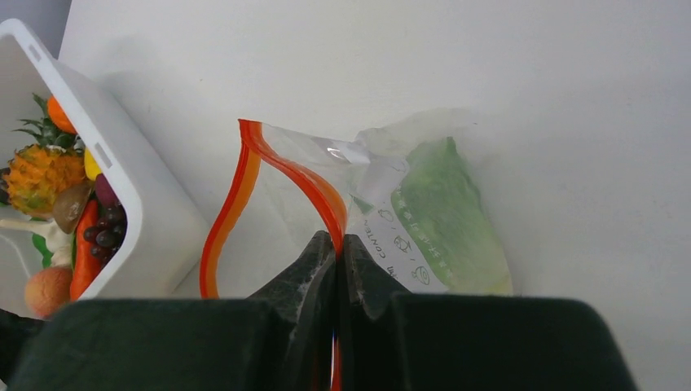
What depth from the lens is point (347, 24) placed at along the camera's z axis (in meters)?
0.46

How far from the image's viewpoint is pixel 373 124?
41.9 cm

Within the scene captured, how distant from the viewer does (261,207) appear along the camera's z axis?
0.45 meters

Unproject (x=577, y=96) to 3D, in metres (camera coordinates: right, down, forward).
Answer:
(0.235, -0.098, 0.349)

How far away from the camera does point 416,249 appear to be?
1.199 ft

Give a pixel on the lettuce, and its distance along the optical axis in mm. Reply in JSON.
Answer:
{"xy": [448, 220], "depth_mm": 366}

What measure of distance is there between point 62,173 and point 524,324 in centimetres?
62.7

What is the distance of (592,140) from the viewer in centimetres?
33.8

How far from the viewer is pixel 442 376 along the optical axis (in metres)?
0.03

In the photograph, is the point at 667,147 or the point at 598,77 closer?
the point at 667,147

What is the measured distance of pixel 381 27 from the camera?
0.44 m

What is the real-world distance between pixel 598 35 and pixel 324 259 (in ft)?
1.31

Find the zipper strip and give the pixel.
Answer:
(232, 204)

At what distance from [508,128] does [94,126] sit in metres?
0.43

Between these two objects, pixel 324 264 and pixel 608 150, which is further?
pixel 608 150

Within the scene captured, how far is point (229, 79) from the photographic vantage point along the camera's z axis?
1.664ft

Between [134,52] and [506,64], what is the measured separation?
1.894 feet

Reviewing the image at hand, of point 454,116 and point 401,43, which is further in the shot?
point 401,43

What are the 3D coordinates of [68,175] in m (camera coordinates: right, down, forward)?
(-0.399, -0.027, 0.506)
